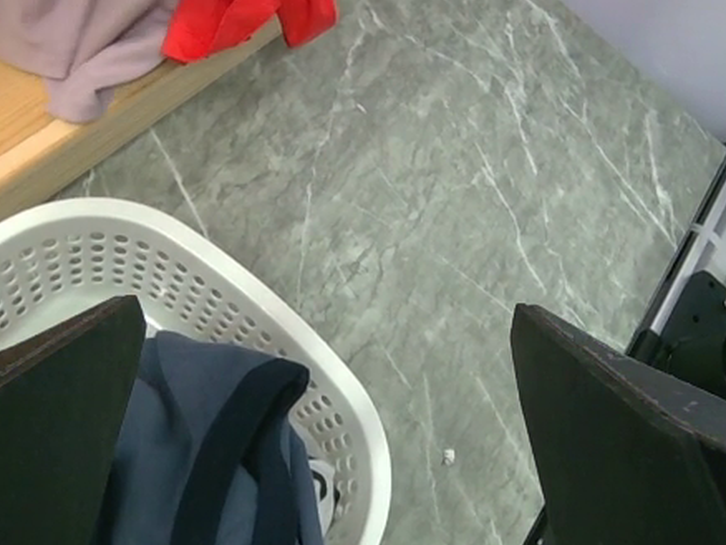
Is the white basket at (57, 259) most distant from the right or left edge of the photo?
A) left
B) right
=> B) right
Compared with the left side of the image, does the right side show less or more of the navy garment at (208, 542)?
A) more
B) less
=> B) less
